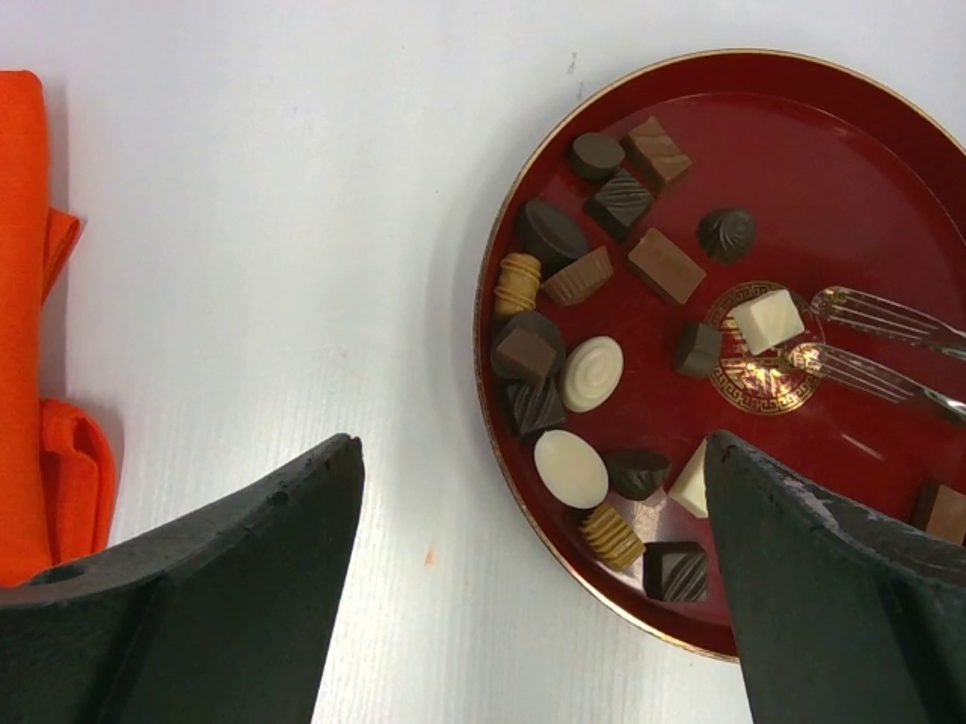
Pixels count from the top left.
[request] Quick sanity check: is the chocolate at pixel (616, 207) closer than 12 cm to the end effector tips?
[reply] No.
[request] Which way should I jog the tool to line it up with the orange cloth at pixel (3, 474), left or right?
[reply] Left.
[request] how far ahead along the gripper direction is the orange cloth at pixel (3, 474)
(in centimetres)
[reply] 5.1 cm.
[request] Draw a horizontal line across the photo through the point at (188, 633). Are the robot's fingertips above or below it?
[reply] Above.
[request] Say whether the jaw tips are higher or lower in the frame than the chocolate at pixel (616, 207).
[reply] Lower.
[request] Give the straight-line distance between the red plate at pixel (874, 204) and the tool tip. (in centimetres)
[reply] 29.9 cm.
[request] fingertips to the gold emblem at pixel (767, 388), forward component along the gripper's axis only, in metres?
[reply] 0.121 m.
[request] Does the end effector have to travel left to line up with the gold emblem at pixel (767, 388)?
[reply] No.
